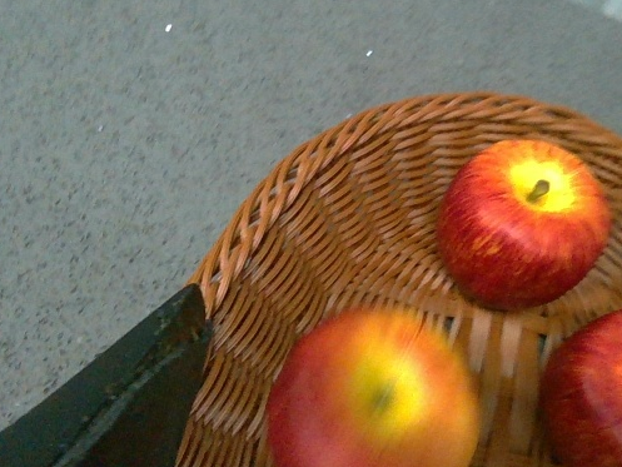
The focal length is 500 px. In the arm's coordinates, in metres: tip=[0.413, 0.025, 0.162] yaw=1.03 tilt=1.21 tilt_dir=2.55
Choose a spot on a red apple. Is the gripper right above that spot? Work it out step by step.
Red apple: at (603, 435)
Where the gripper would land: (357, 390)
Offset right in the image: about 0.083 m
Offset up in the image: about -0.008 m
Image right, in the arm's axes = (cos(yaw), sin(yaw)) = (cos(1.03), sin(1.03)) = (0.515, 0.857)
Image up, in the arm's axes = (-sin(yaw), cos(yaw)) = (-0.857, 0.515)
Move = offset right * image right + offset up * image up = 0.083 * (0.515, 0.857) + (-0.008) * (-0.857, 0.515) = (0.050, 0.067) m
Target = tip + move = (0.413, 0.025) + (0.050, 0.067) = (0.463, 0.092) m
Length of the move = sqrt(0.050^2 + 0.067^2) = 0.084 m
Lined up (within 0.02 m)? 0.084 >= 0.02, so no
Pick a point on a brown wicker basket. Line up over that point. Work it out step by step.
Brown wicker basket: at (331, 236)
Where the gripper would land: (357, 390)
Offset right in the image: about -0.007 m
Offset up in the image: about 0.080 m
Image right, in the arm's axes = (cos(yaw), sin(yaw)) = (cos(1.03), sin(1.03)) = (0.515, 0.857)
Image up, in the arm's axes = (-sin(yaw), cos(yaw)) = (-0.857, 0.515)
Move = offset right * image right + offset up * image up = -0.007 * (0.515, 0.857) + 0.080 * (-0.857, 0.515) = (-0.072, 0.035) m
Target = tip + move = (0.413, 0.025) + (-0.072, 0.035) = (0.341, 0.060) m
Length of the move = sqrt((-0.072)^2 + 0.035^2) = 0.080 m
Lined up before the move (within 0.02 m)? 0.080 >= 0.02, so no
